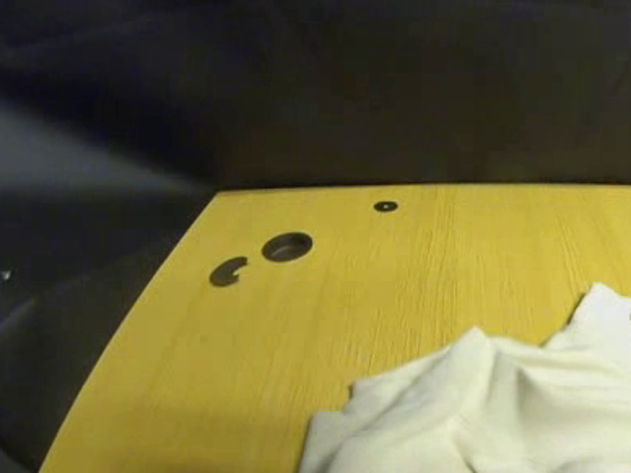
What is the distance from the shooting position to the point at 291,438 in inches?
13.60

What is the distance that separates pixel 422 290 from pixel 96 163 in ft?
1.320

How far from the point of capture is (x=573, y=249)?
1.524 feet

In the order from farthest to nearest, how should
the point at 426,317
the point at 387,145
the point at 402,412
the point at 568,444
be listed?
1. the point at 387,145
2. the point at 426,317
3. the point at 402,412
4. the point at 568,444

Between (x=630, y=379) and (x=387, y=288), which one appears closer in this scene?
(x=630, y=379)

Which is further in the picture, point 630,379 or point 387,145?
point 387,145

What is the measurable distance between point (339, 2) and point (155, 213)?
361 millimetres

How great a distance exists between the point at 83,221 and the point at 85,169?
6.9 centimetres

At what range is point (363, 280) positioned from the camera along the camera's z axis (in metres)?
0.492

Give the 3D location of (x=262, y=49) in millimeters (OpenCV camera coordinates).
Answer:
(-58, -187, 441)

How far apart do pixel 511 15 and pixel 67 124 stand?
1.512 feet

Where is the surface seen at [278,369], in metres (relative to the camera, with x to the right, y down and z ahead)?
(-0.034, 0.120, 0.411)

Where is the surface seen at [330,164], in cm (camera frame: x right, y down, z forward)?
(1.5, -9.0, 58.0)

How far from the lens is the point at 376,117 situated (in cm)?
50.5

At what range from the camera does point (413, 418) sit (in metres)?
0.326

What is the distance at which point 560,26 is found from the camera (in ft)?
1.194

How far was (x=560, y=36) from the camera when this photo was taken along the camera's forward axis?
37.2cm

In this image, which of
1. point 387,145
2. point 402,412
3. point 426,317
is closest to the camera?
point 402,412

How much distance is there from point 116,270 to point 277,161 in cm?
25.2

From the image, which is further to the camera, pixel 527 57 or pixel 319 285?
pixel 319 285

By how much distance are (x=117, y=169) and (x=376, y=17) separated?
35.2 cm

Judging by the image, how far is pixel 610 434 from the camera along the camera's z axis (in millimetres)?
260

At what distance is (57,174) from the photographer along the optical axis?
0.549m
